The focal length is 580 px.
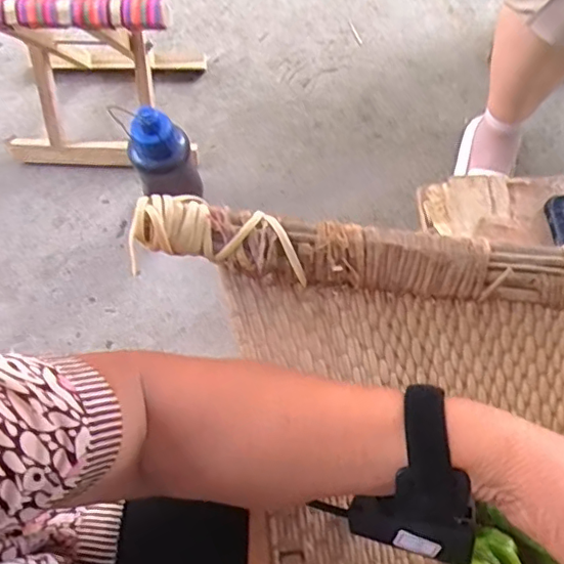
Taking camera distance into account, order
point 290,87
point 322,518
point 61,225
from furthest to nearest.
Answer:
point 290,87, point 61,225, point 322,518

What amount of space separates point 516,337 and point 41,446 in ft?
0.98

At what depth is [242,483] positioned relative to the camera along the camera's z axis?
312 millimetres

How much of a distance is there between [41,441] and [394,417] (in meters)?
0.17

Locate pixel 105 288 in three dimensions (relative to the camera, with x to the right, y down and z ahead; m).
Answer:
(-0.265, 0.010, 0.893)

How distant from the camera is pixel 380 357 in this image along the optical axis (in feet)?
1.27

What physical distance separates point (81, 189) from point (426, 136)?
1.894 feet

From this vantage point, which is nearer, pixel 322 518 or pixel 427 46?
pixel 322 518

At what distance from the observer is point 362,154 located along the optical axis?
0.99 meters

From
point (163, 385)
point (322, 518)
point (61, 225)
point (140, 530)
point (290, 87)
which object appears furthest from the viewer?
point (290, 87)

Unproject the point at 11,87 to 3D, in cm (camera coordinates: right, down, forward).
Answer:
(-42.8, -30.8, 95.0)

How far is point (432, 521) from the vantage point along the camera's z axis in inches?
12.20

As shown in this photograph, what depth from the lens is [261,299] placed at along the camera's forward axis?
37.2 centimetres

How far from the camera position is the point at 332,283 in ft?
1.23

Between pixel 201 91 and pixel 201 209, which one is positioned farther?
pixel 201 91

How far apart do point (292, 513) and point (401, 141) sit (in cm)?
77.7

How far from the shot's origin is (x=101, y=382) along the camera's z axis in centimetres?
30.4

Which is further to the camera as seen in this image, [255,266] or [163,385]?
[255,266]

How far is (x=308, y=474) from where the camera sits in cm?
30.1

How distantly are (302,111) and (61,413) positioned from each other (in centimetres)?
82.2

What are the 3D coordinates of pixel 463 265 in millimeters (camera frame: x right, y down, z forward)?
(116, -10, 366)

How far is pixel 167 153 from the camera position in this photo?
2.506ft

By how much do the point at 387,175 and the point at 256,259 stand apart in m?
0.67
